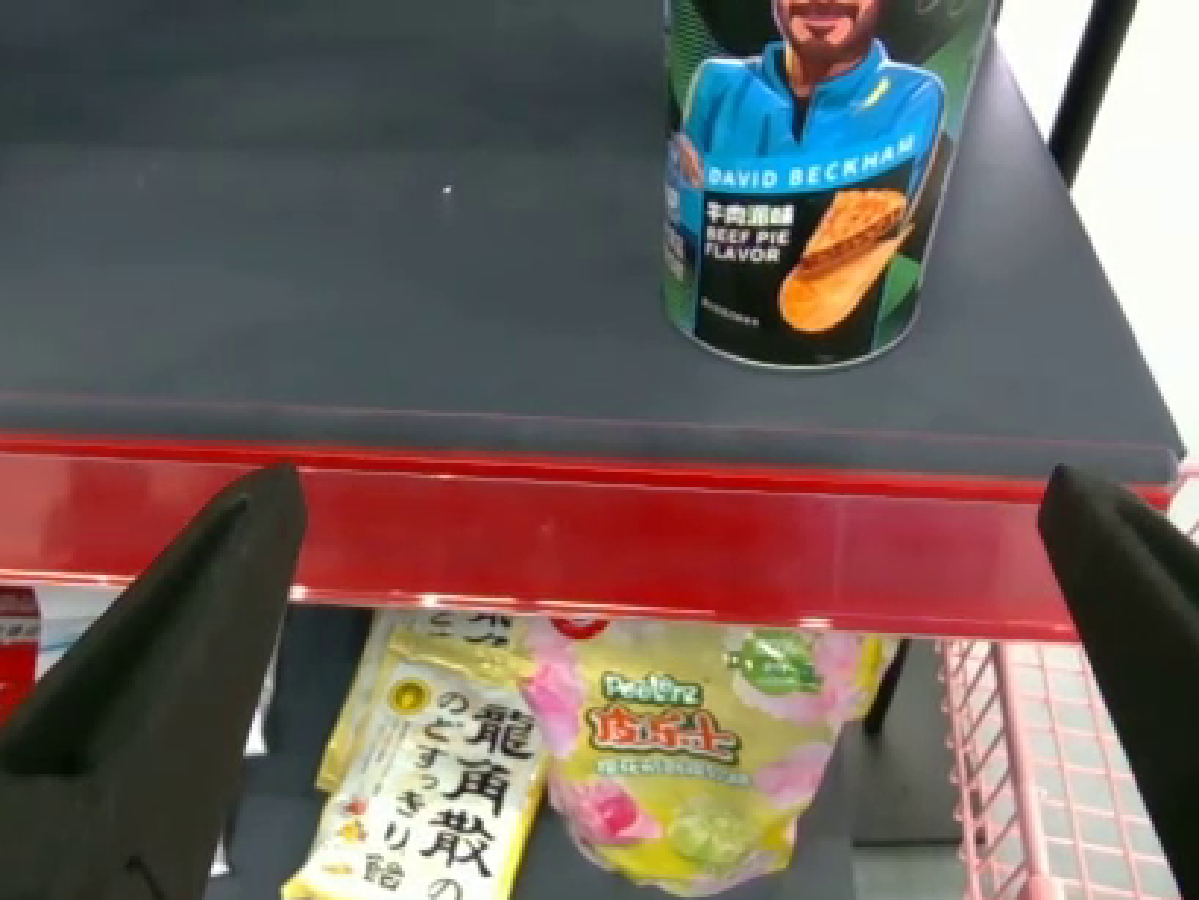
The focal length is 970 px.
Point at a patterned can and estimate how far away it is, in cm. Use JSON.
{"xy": [816, 83], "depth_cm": 18.5}
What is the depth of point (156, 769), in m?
0.084
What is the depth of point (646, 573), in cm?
23.0
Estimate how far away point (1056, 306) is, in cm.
24.9
